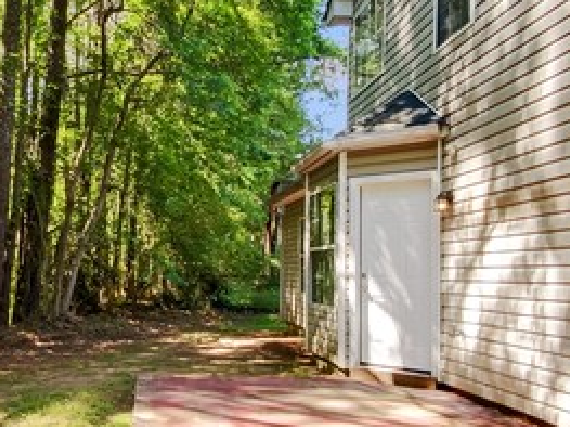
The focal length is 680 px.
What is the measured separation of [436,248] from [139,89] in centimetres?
774

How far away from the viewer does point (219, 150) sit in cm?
1504

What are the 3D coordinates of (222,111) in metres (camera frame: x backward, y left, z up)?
(-11.98, 1.15, 1.81)

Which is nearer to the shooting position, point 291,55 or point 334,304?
point 334,304

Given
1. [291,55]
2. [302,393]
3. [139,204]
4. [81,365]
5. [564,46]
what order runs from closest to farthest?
[564,46] < [302,393] < [81,365] < [291,55] < [139,204]

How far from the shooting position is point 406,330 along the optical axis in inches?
302

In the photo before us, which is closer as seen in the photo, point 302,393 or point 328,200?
point 302,393

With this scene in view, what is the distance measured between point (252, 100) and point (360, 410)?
329 inches

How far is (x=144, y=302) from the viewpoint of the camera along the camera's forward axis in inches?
763

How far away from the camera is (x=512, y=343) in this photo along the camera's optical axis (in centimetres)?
609

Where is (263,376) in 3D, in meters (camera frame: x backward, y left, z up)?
(-7.78, 0.30, -1.76)

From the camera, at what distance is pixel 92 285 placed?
16.3 m

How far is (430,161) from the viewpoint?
25.1ft

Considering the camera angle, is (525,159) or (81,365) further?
(81,365)

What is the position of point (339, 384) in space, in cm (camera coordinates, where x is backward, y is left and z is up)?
(-725, -47, -168)

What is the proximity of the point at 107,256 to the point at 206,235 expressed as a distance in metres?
2.81

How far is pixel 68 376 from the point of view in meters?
7.19

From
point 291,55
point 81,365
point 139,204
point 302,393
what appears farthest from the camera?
point 139,204

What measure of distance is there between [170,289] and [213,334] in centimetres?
749

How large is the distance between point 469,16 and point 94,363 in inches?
228

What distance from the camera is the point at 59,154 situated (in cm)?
1400

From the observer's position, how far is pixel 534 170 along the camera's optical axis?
586cm

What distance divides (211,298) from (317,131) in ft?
20.3
